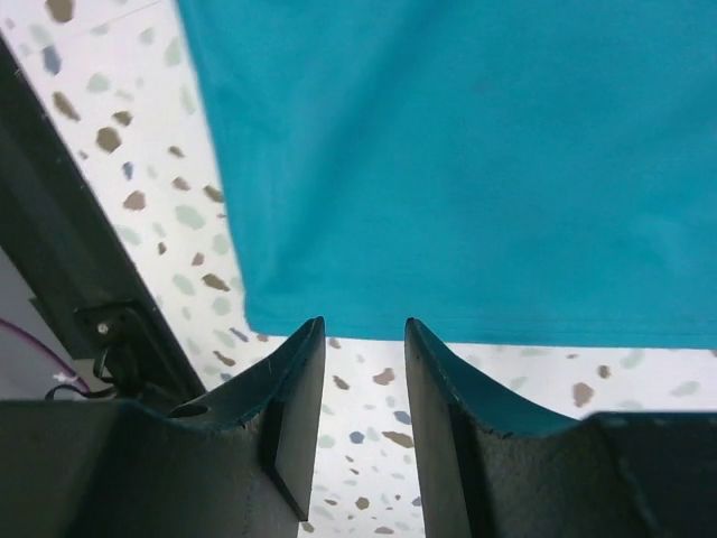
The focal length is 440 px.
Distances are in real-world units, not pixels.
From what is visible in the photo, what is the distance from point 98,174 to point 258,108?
132 mm

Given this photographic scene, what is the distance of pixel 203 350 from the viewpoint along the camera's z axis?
35.1 cm

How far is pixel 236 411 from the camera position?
7.3 cm

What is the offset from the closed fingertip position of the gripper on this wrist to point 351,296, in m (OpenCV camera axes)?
(-0.009, -0.005, 0.133)

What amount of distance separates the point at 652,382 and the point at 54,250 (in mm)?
421

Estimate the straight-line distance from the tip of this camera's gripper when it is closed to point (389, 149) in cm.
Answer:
11.4

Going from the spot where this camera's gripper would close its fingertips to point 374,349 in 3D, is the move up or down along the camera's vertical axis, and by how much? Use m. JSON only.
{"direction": "down", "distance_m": 0.032}

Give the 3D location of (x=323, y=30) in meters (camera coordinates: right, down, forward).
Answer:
(-0.021, -0.116, 0.206)

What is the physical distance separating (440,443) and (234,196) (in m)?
0.225

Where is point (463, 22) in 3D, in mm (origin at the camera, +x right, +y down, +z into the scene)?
(41, -110, 189)

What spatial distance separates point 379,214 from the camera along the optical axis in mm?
248

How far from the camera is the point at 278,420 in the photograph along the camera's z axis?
7.2cm

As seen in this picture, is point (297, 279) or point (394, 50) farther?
point (297, 279)

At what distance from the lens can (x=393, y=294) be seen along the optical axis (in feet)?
0.893

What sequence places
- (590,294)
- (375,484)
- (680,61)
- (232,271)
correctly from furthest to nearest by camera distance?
(375,484)
(232,271)
(590,294)
(680,61)

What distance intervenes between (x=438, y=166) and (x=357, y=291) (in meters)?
0.095

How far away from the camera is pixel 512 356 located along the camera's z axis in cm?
27.5

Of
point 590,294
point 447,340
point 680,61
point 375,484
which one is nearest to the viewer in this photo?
point 680,61

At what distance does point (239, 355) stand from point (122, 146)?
0.168 meters

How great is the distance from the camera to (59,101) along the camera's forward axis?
0.266 metres

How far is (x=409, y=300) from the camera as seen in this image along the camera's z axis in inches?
10.70

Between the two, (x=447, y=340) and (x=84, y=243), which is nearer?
(x=447, y=340)

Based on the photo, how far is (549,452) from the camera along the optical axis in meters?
0.040

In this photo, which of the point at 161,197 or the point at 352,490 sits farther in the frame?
the point at 352,490

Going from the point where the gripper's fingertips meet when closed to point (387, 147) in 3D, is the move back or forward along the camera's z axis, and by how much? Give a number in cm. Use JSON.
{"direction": "forward", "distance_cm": 7.8}

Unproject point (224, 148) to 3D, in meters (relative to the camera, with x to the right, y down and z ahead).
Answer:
(-0.082, -0.073, 0.251)

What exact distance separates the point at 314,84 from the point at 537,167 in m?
0.117
